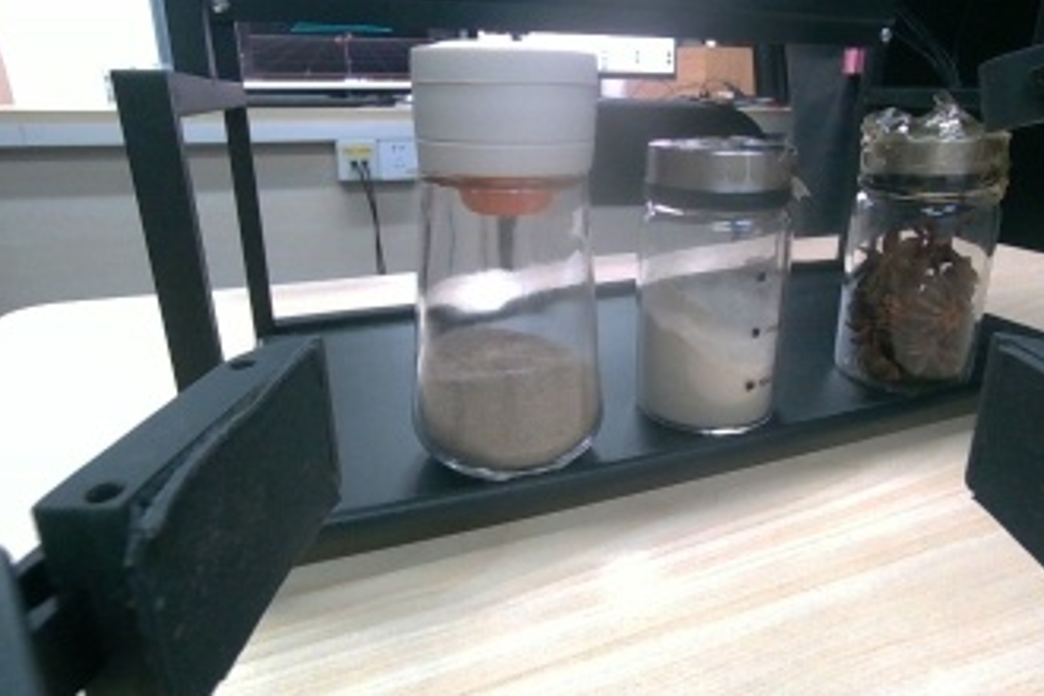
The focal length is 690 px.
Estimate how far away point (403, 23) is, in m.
0.357
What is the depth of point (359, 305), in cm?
51.9
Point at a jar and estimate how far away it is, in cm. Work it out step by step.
Location: (501, 254)
Opposite edges: (504, 45), (508, 478)
Span in the image = √((508 - 504)² + (478 - 45)²) = 433 px
Physical span ≈ 14.3 cm
Distance = focal length × physical span / span in the image = 690 × 14.3 / 433 = 22.8 cm
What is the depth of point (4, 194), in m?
1.397
